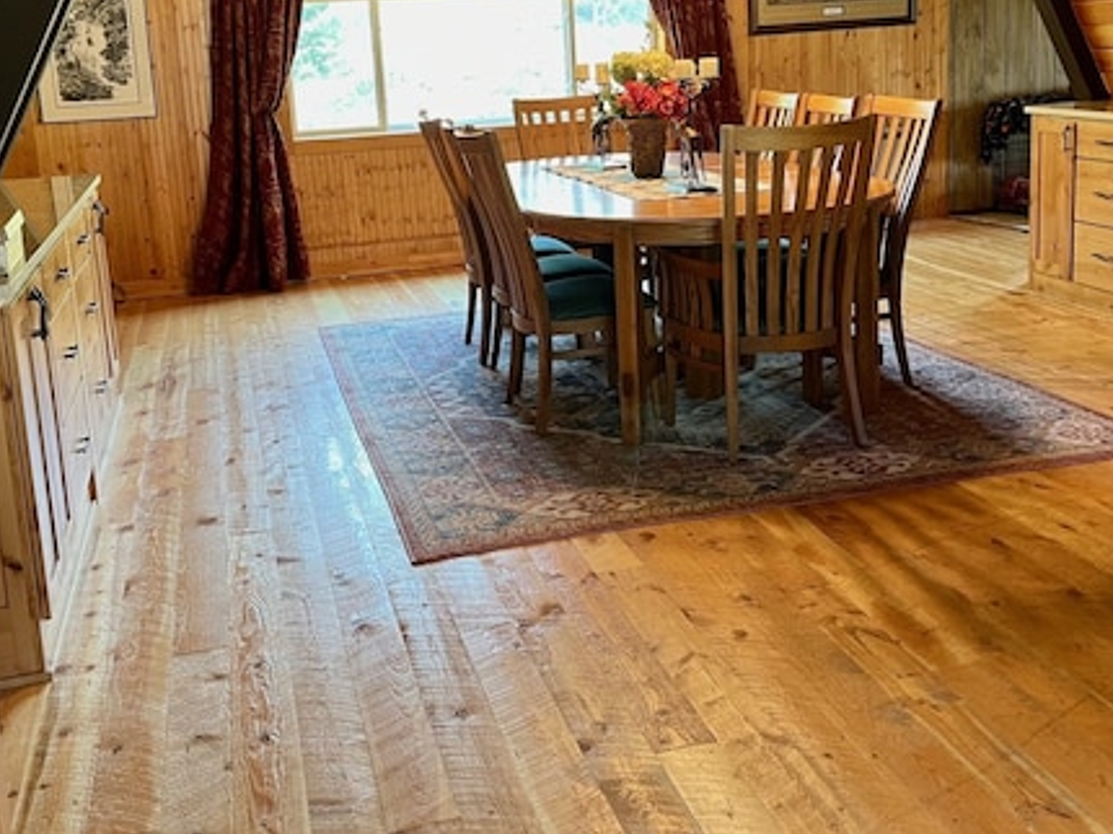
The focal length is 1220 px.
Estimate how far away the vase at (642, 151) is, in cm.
463.7
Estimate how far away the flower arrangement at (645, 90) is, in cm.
463.3
